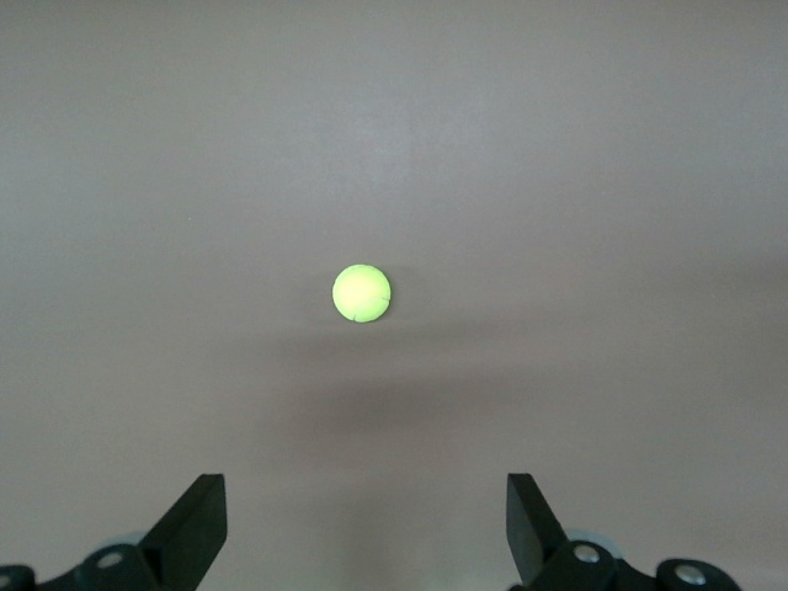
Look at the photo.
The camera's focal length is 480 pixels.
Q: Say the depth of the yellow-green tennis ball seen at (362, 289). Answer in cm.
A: about 53.4 centimeters
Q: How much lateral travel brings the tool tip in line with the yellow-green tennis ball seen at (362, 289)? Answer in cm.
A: 3.0 centimeters left
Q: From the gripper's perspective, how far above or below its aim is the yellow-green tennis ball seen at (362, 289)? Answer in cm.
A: 4.2 centimeters up
